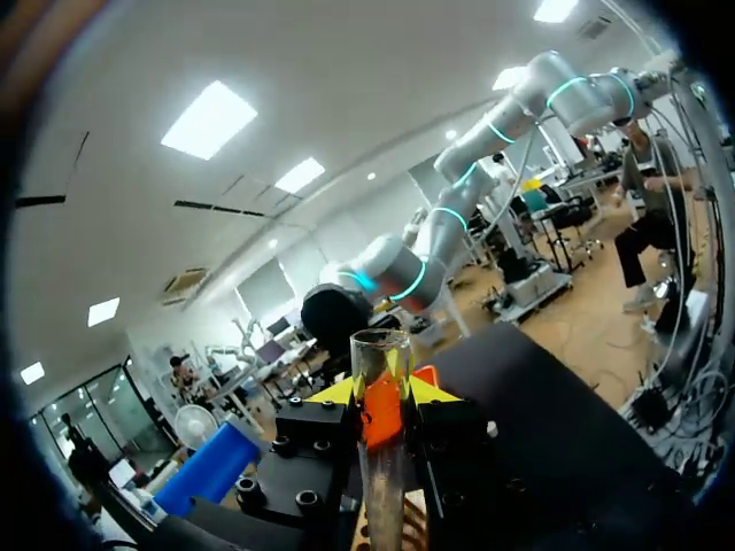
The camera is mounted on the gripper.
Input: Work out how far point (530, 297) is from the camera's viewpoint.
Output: 1.90m.
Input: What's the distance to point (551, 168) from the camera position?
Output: 3.94m.
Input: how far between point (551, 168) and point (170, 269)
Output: 7.35m.
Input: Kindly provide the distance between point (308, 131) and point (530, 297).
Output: 2.71m.
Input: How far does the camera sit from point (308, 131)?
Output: 2.09m.
